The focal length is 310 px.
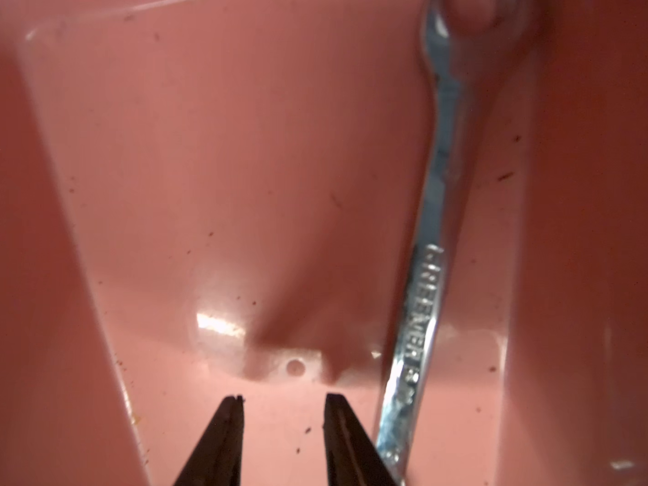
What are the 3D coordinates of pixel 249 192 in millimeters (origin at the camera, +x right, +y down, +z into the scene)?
(-23, -15, 93)

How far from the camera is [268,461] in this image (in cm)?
12.4

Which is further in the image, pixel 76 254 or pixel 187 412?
pixel 187 412

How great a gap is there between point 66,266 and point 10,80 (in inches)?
2.12

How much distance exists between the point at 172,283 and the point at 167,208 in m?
0.024

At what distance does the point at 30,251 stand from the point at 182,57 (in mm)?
71

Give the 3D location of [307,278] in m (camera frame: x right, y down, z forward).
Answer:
(-0.006, 0.011, 0.102)

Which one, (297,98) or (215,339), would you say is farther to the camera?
(215,339)

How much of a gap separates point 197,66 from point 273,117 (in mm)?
25

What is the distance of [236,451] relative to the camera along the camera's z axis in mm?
87

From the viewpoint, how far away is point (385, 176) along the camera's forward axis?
0.094m

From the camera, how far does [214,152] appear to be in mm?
89

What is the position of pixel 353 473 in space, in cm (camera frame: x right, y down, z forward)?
(0.6, 4.7, 7.0)

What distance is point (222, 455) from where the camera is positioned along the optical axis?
7.0 cm

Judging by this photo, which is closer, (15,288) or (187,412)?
(15,288)

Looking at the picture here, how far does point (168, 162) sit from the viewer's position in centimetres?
8.9

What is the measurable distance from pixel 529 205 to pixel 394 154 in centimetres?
4.1

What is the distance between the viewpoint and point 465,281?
104mm

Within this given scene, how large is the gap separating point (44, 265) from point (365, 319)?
10.5cm

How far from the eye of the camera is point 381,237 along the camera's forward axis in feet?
0.324

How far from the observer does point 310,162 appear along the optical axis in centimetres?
9.1
